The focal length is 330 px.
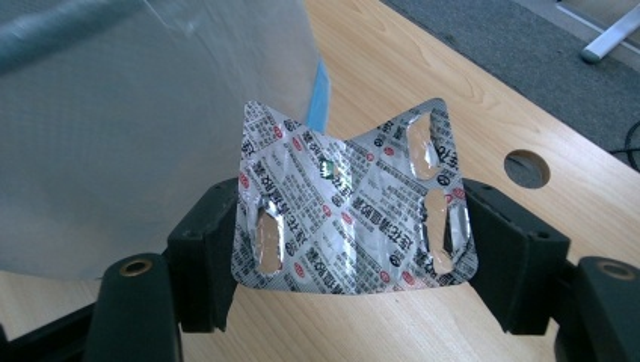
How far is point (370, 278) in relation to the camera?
0.084 metres

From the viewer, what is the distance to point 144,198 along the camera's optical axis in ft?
0.525

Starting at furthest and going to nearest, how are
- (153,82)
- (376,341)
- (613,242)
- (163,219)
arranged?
(613,242) > (376,341) > (163,219) > (153,82)

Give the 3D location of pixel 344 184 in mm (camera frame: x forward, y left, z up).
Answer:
(94, -8, -1)

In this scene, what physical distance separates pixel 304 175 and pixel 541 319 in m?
0.067

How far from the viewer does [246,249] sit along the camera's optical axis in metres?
0.084

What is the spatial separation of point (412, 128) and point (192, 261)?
6.7cm

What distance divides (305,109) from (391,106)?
209 millimetres

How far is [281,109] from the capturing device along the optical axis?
0.189 metres

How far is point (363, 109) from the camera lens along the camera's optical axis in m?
0.406

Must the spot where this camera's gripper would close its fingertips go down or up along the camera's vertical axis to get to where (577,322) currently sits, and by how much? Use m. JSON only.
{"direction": "down", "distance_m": 0.020}

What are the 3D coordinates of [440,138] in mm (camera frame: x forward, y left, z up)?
(89, -33, 12)

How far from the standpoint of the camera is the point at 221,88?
0.445 feet

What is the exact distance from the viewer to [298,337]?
29.6 centimetres

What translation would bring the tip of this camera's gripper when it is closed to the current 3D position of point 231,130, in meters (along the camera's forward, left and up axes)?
(0.046, 0.051, 0.033)

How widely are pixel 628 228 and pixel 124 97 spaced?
453mm

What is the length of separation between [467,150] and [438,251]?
332 millimetres

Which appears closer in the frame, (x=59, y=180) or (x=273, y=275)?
(x=273, y=275)

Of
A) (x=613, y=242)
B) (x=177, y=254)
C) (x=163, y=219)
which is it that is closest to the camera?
(x=177, y=254)

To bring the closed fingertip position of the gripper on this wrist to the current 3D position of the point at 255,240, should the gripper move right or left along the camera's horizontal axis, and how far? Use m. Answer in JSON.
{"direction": "left", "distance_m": 0.025}

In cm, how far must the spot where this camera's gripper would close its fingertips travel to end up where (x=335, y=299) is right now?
22.3

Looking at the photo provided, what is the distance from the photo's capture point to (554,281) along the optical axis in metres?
0.071

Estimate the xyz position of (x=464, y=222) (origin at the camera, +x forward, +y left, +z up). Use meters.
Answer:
(0.083, -0.037, -0.010)

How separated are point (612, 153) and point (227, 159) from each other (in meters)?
1.355

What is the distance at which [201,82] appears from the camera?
12.6cm

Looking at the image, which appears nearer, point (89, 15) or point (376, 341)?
point (89, 15)
